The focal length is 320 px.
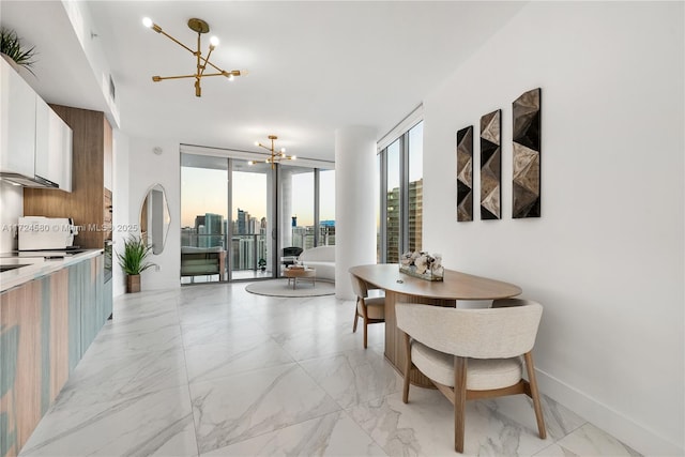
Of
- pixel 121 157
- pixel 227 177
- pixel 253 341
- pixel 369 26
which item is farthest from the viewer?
pixel 227 177

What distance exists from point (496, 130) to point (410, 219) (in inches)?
98.8

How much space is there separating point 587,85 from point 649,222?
87 centimetres

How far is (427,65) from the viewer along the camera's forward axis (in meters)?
3.15

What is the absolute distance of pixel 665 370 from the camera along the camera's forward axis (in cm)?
153

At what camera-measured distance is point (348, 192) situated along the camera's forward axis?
4941 millimetres

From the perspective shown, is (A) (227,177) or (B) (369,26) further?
(A) (227,177)

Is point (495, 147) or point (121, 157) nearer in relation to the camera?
point (495, 147)

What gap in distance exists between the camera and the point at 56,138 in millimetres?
2873

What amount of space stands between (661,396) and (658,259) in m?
0.66

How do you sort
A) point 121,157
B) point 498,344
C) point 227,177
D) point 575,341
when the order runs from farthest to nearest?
1. point 227,177
2. point 121,157
3. point 575,341
4. point 498,344

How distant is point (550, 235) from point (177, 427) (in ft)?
8.40

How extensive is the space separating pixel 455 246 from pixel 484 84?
1.50m

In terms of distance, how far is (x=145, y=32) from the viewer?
2.64 metres

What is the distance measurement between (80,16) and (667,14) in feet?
11.4

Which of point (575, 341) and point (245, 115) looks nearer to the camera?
point (575, 341)

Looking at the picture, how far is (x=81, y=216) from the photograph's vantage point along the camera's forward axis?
3.39 metres

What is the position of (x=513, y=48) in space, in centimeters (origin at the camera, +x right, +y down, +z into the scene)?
(131, -138, 244)

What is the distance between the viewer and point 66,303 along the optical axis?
2174 mm

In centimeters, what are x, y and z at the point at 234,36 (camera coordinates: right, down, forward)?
(-91, -163, 270)

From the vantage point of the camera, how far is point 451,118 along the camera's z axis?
330cm

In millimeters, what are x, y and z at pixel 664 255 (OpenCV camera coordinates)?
(1530, 127, 1516)

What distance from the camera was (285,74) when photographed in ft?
11.0
